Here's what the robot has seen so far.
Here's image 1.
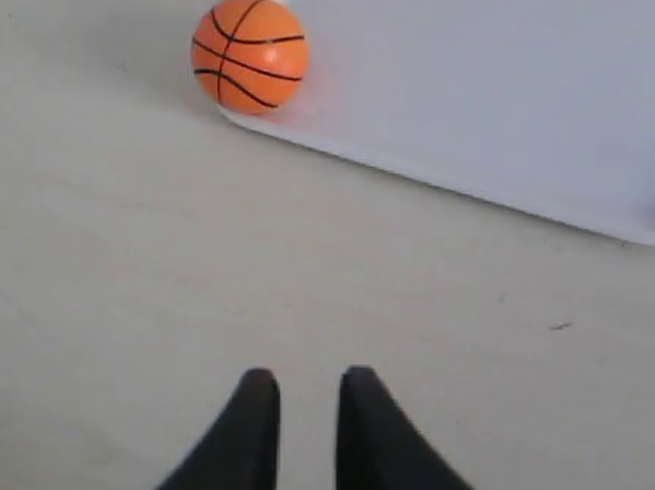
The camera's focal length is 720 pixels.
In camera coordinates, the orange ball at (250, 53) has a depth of 33.9 centimeters.
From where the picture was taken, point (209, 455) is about 8.9 centimeters away.
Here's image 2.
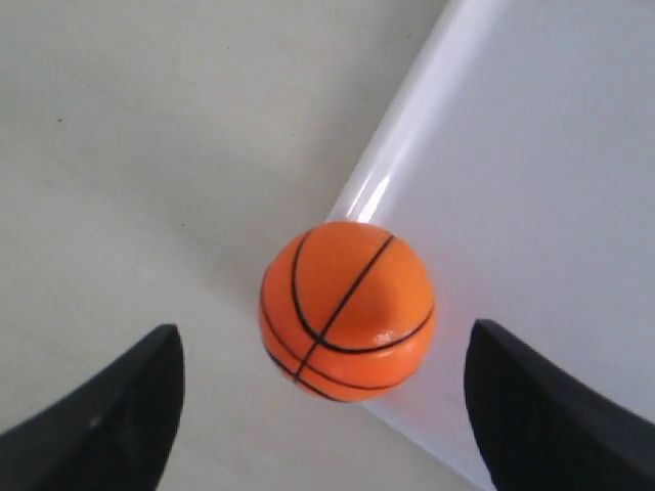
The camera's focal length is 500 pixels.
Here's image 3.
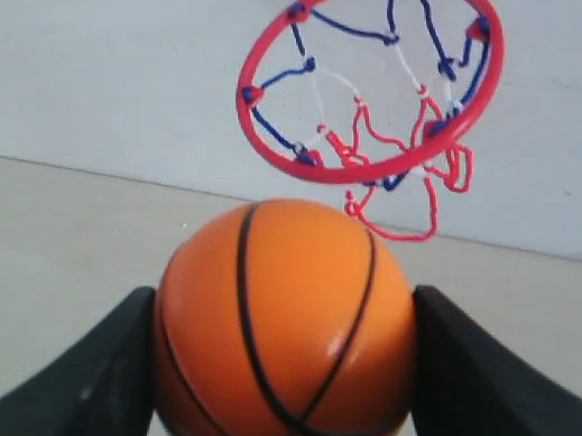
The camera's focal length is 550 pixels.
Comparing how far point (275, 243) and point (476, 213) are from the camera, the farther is point (476, 213).
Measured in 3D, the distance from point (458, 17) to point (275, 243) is 18.9 centimeters.
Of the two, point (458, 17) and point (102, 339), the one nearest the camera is point (102, 339).
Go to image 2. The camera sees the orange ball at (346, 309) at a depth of 14.2 centimeters.
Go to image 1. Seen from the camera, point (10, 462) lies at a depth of 37.1 centimeters.
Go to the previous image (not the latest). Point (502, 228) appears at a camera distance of 18.8 centimeters.
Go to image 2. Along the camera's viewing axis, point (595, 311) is 17.3 centimeters out.
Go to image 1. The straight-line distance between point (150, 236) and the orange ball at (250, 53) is 11.6 centimeters.
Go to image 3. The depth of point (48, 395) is 7.8 centimeters.
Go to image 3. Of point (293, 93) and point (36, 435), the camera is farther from point (293, 93).
